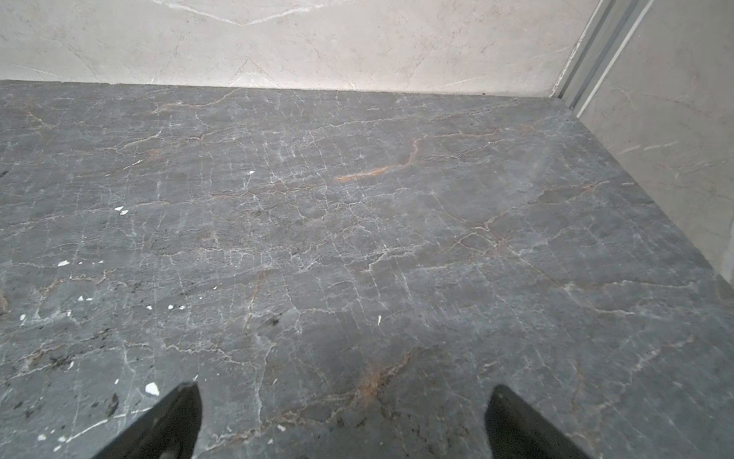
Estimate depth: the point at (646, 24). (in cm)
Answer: approx. 35.5cm
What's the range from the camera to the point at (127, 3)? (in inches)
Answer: approx. 13.1in
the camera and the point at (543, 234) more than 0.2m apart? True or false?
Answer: true
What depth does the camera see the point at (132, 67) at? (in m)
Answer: approx. 0.377m
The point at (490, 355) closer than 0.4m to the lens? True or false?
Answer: true
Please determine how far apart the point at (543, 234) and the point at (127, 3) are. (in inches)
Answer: approx. 20.0in
